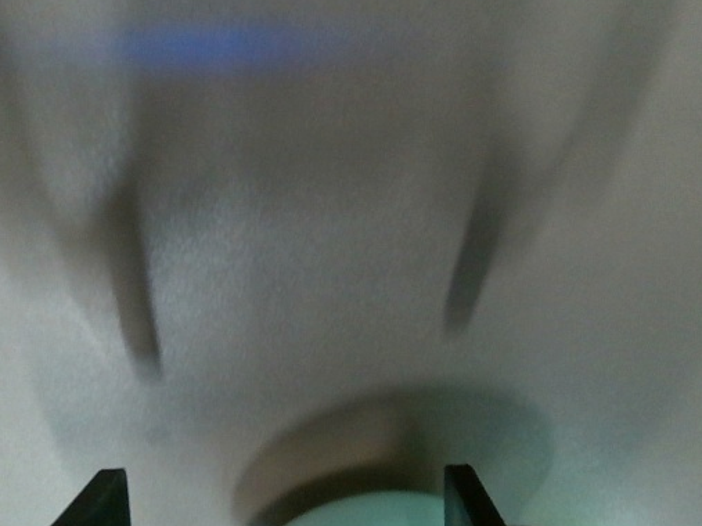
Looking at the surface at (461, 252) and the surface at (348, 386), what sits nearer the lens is the surface at (461, 252).
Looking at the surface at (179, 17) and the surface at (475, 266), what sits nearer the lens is the surface at (179, 17).
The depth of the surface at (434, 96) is thirteen centimetres.
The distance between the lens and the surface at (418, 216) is fourteen centimetres.
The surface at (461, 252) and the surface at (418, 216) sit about two centimetres from each other.
